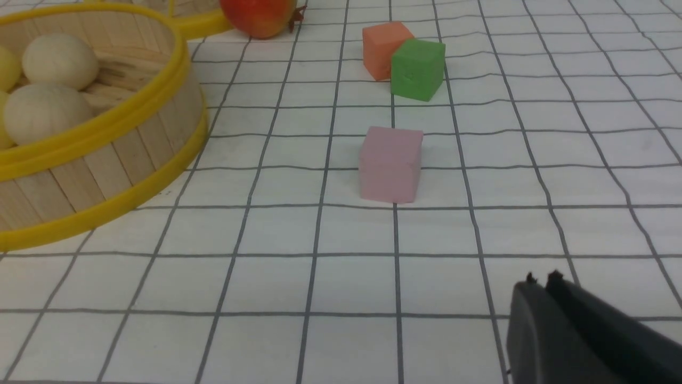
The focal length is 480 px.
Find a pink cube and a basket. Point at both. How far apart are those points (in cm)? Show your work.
Pink cube: pixel (391, 145), depth ≈ 31.8 cm
Basket: pixel (79, 176), depth ≈ 30.3 cm
Gap across the image ≈ 19.7 cm
Depth gap = 31.8 - 30.3 = 1.5 cm
Straight-line distance = √(gap across the image² + depth gap²) = √(19.7² + 1.5²) = 19.8 cm
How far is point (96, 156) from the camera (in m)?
0.303
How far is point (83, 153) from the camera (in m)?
0.296
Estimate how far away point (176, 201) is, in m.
0.347
